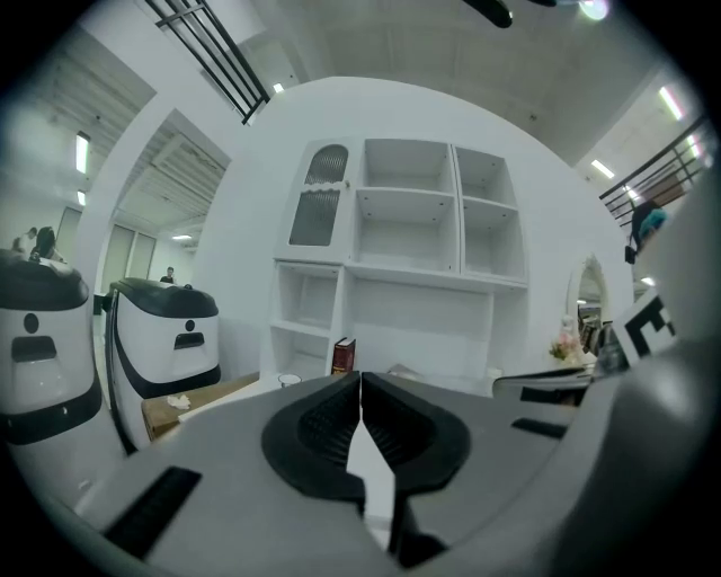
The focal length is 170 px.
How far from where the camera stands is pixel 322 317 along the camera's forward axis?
0.836 meters

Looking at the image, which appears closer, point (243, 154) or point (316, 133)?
point (316, 133)

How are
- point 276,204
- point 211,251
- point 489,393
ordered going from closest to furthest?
point 489,393
point 276,204
point 211,251

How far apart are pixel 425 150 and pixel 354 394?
98.1 cm

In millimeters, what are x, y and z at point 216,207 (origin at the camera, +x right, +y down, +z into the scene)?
(-1292, -735, 1176)

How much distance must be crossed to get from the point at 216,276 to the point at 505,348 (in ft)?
5.891

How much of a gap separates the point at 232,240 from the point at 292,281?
770mm

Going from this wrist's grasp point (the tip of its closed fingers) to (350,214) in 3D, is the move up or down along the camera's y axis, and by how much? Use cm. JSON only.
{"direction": "up", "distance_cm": 33.4}

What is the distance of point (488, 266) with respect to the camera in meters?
0.729

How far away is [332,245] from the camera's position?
1.970 ft

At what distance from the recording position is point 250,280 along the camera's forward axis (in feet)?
3.231

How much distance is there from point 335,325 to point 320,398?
1.746 ft

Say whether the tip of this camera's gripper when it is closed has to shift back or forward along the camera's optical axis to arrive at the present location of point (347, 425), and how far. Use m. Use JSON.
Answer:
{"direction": "back", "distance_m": 0.022}

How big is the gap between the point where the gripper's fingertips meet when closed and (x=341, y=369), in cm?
52.9

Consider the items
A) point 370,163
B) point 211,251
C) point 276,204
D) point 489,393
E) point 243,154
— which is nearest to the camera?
point 489,393

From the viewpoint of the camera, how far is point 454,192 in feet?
1.845

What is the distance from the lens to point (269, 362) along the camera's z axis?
0.642 m

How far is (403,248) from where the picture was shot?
0.809 metres

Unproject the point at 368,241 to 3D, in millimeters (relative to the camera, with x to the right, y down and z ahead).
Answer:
(45, -242, 843)

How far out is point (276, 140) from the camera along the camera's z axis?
3.710 ft

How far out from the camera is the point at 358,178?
0.639 metres

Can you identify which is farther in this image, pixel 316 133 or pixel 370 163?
pixel 316 133

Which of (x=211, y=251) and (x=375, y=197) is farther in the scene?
(x=211, y=251)

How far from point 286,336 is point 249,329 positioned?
396 millimetres

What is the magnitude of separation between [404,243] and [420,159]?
45.8cm

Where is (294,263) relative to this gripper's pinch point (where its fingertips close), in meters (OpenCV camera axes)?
(-0.265, -0.156, 0.526)

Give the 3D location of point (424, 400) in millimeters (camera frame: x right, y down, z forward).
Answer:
(30, 52, 69)
